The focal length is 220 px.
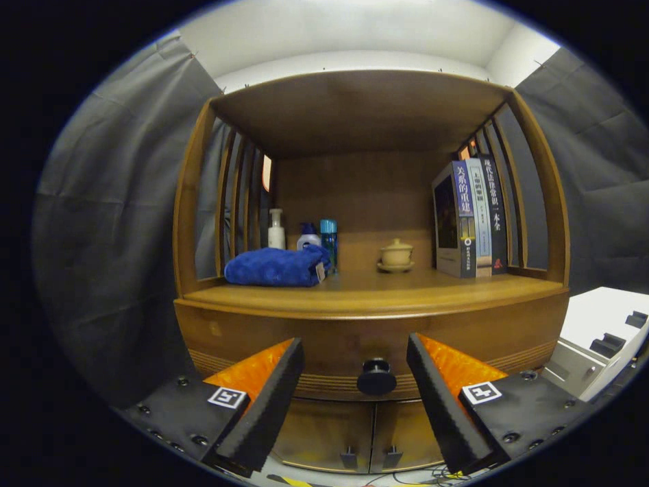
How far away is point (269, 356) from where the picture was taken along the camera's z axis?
0.119 m

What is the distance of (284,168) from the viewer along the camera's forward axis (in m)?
0.643

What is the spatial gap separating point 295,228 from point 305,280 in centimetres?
29.9

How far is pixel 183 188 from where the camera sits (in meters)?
0.289

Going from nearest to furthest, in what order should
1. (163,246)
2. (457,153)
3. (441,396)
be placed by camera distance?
(441,396)
(457,153)
(163,246)

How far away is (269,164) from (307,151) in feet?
0.383

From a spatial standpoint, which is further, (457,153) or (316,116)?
(457,153)

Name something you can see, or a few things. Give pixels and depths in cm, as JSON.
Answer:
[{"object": "countertop", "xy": [377, 291], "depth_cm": 30.2}, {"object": "folded blue towel", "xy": [277, 267], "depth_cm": 36.3}, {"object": "saucer", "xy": [395, 269], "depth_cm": 45.5}]

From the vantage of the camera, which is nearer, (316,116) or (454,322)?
(454,322)

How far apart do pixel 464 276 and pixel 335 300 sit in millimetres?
241

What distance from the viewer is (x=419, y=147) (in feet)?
1.743

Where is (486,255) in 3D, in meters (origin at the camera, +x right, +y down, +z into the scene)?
(0.286, 0.022, 0.325)

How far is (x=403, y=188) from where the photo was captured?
564 millimetres

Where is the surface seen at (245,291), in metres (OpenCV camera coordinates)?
(-0.122, 0.082, 0.322)

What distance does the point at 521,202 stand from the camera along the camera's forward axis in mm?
281

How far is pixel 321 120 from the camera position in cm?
42.2

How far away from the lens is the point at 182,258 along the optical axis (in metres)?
0.290

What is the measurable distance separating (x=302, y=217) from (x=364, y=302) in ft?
1.378
